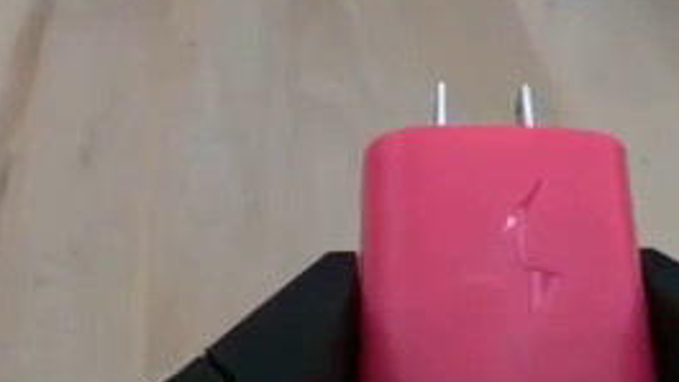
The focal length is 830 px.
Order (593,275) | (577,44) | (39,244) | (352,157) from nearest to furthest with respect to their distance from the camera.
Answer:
(593,275) < (39,244) < (352,157) < (577,44)

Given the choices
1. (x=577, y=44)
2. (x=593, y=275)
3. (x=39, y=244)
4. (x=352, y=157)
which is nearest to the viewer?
(x=593, y=275)

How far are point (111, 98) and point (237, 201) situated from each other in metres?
0.068

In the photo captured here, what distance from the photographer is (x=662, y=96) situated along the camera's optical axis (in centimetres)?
29.2

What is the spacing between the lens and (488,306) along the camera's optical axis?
87 mm

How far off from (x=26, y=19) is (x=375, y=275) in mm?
275

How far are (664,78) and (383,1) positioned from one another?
114 millimetres

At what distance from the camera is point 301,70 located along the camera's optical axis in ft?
0.992

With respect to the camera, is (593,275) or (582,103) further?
(582,103)

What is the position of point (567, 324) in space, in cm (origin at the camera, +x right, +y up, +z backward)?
(2.4, -1.4, -8.5)

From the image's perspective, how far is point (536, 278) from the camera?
0.288 feet

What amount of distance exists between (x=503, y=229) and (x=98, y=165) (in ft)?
0.669

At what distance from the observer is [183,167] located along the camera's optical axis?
270 millimetres

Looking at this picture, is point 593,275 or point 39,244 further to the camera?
point 39,244

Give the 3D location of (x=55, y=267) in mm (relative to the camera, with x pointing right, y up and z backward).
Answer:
(-80, -21, -243)

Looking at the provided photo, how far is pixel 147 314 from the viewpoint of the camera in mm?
232

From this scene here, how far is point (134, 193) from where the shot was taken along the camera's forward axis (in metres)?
0.262

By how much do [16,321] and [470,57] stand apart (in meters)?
0.178

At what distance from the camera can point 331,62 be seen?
30.6 cm

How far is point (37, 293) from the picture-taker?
9.32 inches

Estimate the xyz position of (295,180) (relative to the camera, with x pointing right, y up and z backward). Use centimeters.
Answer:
(-1.3, 0.3, -26.5)

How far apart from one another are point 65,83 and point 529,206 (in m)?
0.241
